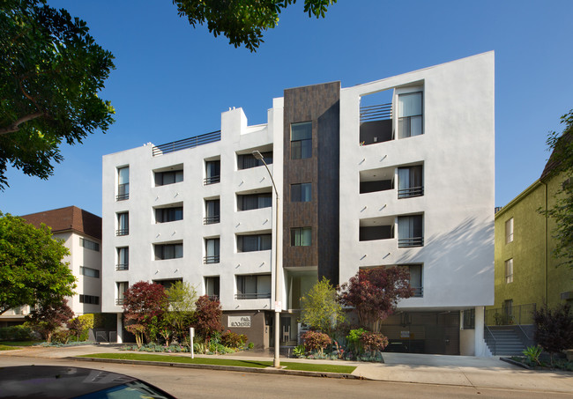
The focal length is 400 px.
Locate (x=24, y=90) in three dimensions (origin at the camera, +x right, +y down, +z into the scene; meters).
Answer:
(-5.22, -2.18, 7.94)

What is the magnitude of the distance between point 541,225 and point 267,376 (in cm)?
2107

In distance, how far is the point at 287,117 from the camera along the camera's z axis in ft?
91.7

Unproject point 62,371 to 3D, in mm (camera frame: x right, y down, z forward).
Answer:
(-2051, 1572, 3646)

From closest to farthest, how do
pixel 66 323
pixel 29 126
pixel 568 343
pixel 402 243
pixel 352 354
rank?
pixel 29 126
pixel 568 343
pixel 352 354
pixel 402 243
pixel 66 323

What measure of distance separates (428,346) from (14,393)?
2566cm

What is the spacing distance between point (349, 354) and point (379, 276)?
4253 mm

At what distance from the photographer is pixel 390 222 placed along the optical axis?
25.8m

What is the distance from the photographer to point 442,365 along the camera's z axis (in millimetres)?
18062

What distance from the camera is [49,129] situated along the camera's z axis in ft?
30.1

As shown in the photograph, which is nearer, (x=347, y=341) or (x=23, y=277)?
(x=347, y=341)

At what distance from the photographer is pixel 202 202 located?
99.6 feet

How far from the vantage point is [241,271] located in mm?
28062

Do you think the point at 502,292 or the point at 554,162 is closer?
the point at 554,162

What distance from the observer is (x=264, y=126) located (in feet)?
96.1

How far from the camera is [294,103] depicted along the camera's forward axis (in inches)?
1100

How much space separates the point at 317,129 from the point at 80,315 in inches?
1013

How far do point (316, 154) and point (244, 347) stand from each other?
13.7 meters

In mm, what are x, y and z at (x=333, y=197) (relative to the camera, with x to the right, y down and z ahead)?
(3115, -116, 26344)

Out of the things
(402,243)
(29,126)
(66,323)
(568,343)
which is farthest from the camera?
(66,323)

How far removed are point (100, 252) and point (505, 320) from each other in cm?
3615

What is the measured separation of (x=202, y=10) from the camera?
7453mm

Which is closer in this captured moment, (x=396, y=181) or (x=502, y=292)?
(x=396, y=181)
